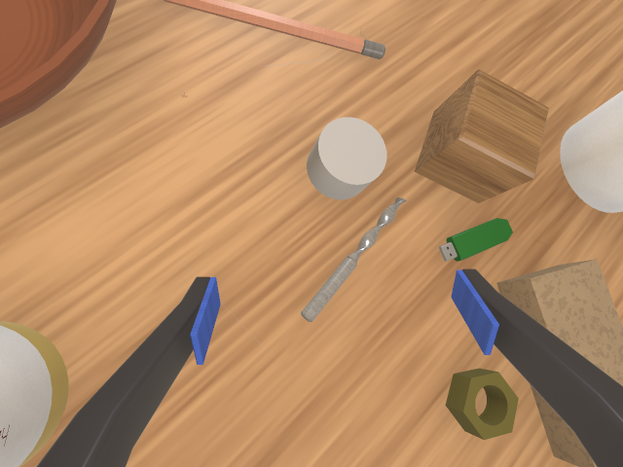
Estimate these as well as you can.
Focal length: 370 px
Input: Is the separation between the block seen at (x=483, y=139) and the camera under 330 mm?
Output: yes
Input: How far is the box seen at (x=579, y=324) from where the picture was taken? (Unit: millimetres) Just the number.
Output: 173
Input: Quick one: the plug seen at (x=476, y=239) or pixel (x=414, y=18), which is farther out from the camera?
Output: pixel (x=414, y=18)
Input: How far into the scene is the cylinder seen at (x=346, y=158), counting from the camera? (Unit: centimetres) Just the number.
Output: 16
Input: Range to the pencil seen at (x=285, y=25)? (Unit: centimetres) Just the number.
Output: 19
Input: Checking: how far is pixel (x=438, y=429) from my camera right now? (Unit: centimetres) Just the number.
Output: 17
